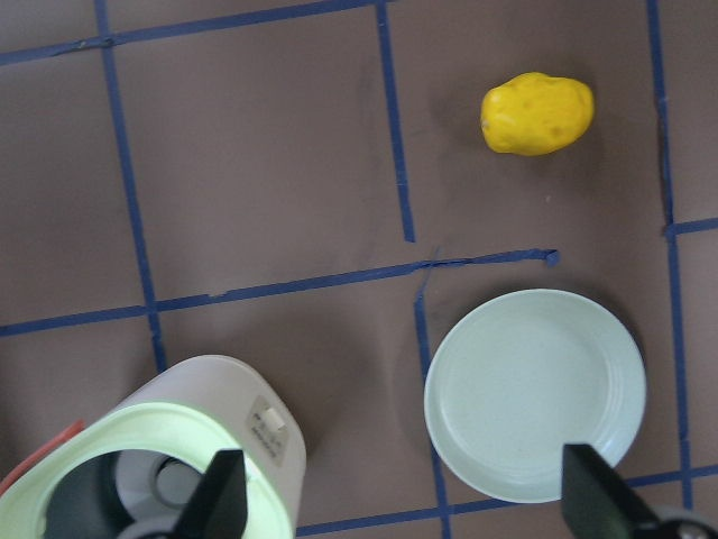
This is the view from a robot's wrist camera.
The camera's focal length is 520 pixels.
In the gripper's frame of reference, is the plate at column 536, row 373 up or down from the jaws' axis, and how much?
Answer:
down by 2.6 inches
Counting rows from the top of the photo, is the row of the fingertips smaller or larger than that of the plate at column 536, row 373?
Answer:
larger
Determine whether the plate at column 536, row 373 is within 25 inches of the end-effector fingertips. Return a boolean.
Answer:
true
